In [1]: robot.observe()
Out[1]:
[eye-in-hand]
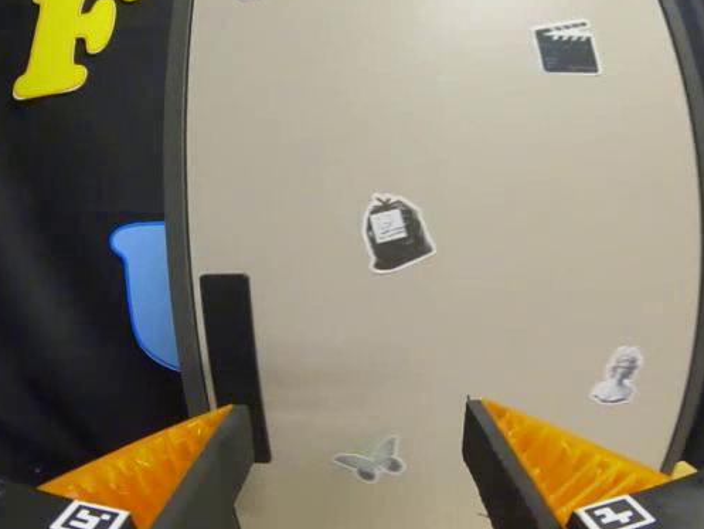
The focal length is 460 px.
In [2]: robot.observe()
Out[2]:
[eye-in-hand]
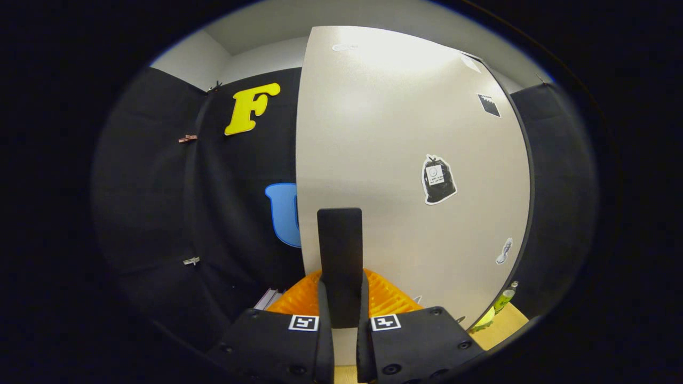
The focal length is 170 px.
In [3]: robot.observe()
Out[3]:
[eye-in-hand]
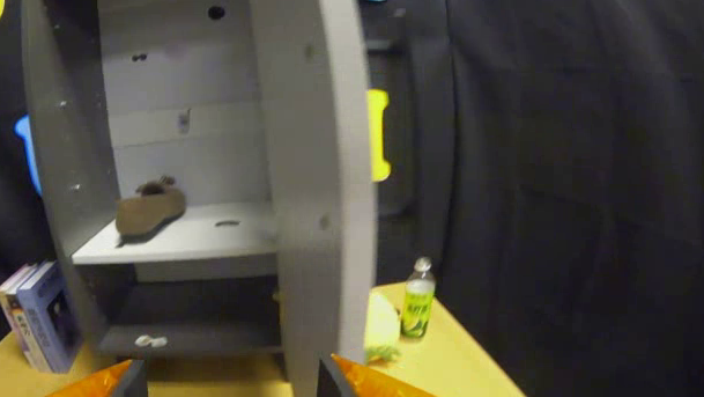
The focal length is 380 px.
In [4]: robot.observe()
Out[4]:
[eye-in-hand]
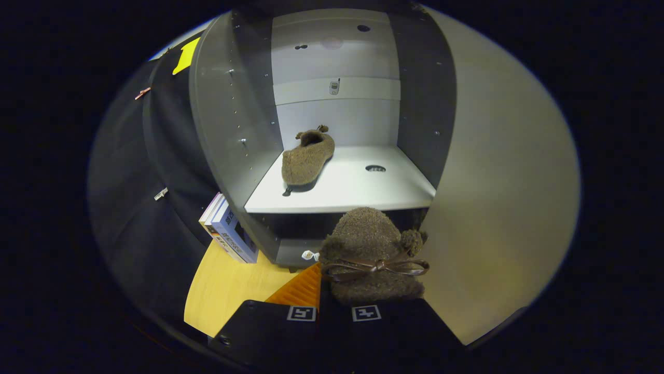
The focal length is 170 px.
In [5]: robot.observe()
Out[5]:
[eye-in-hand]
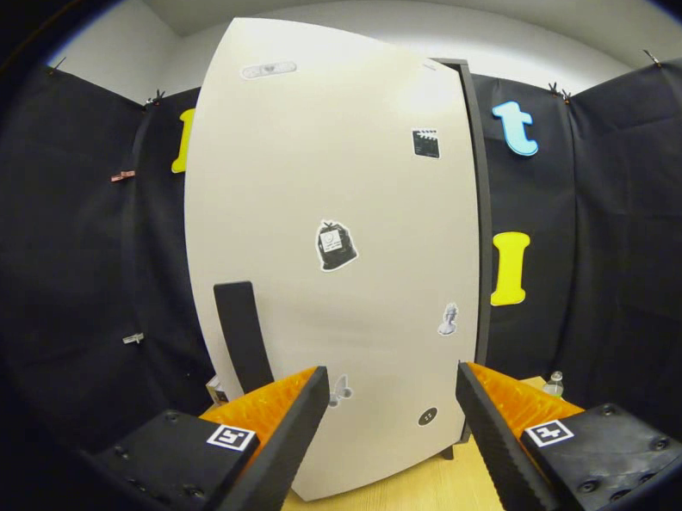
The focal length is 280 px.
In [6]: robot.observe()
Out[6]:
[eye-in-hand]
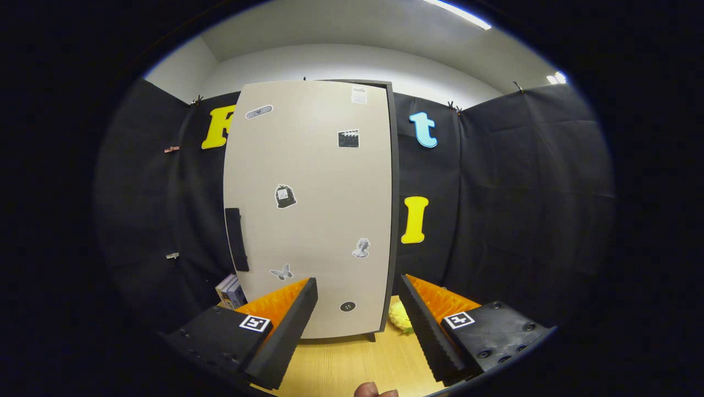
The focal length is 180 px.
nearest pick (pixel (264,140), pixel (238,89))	Pixel (264,140).
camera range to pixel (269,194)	26.3 cm.
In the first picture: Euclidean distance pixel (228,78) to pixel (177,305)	15.5 cm.
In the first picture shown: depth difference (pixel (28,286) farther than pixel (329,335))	39.0 cm.
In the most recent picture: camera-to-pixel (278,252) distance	27.7 cm.
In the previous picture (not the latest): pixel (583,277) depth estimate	62.9 cm.
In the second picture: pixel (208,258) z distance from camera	54.6 cm.
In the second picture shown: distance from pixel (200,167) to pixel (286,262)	59.7 cm.
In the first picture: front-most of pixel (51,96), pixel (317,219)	Pixel (317,219).
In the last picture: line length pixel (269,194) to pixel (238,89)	97.1 cm.
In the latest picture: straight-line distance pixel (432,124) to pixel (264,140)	79.0 cm.
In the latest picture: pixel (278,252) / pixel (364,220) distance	16.3 cm.
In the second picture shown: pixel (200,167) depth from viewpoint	55.1 cm.
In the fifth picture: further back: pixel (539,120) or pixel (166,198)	Pixel (166,198).
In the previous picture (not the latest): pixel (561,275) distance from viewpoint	66.7 cm.
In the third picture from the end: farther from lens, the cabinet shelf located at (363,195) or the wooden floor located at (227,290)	The wooden floor.
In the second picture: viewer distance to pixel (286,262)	61.0 cm.
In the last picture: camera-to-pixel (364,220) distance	30.9 cm.
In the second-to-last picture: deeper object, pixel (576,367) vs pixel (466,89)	Pixel (576,367).
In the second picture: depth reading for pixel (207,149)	55.8 cm.
